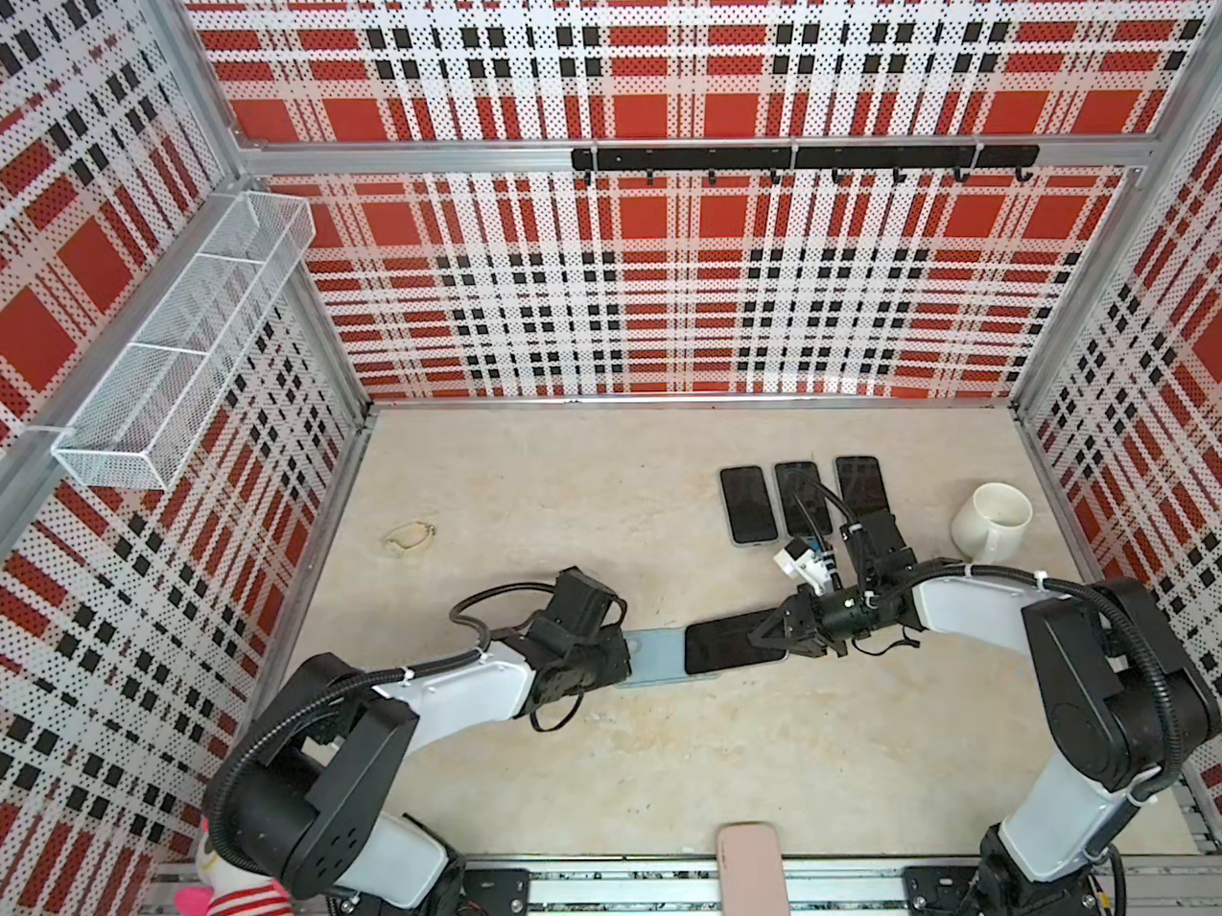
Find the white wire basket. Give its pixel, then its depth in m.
(143, 410), 0.708 m
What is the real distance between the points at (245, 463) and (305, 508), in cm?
17.2
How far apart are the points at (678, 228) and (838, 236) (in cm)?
23.8
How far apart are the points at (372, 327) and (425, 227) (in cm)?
22.5
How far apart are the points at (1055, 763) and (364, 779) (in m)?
0.516
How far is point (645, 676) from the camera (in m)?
0.921
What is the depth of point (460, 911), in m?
0.742
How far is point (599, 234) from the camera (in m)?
1.029
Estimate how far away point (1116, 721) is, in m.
0.477
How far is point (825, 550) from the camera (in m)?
0.888
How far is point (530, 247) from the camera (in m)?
1.046
